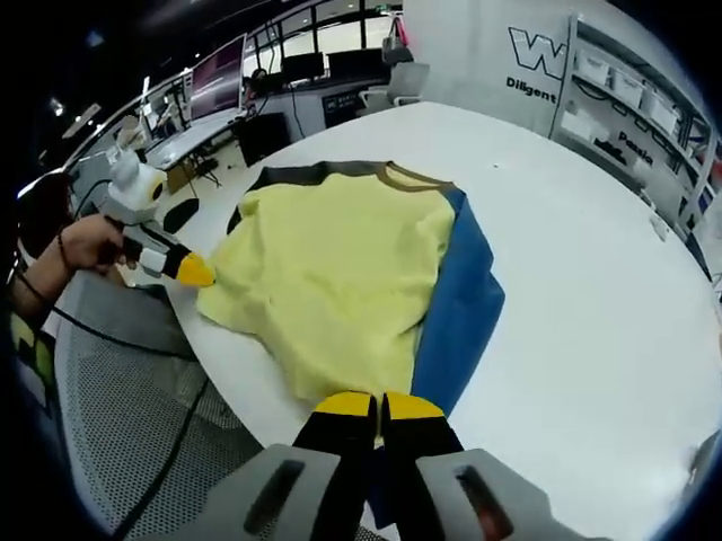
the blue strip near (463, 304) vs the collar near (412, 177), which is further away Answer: the collar
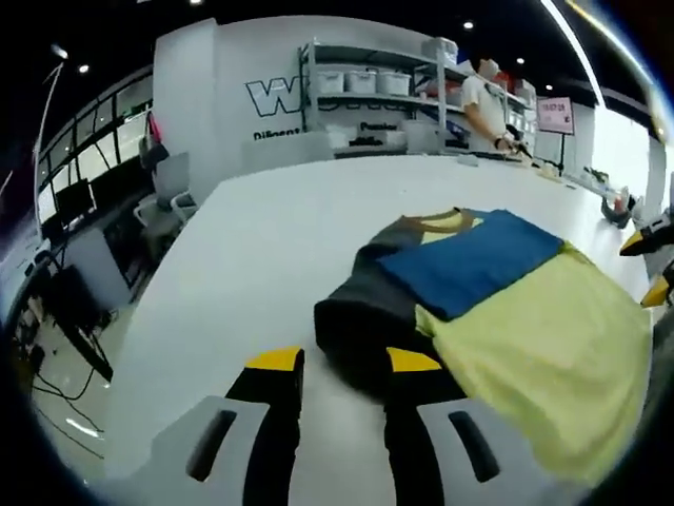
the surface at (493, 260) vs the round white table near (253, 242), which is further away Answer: the round white table near (253, 242)
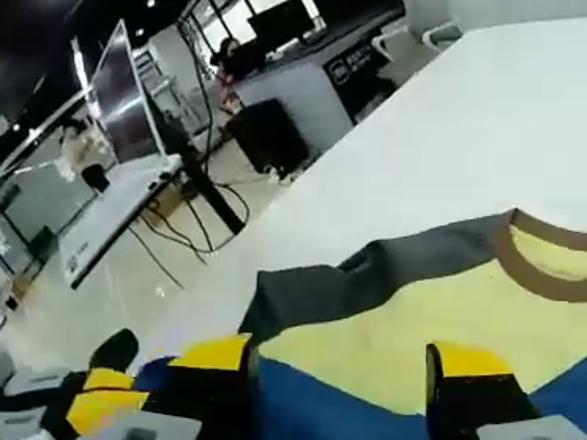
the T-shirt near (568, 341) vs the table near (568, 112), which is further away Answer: the table
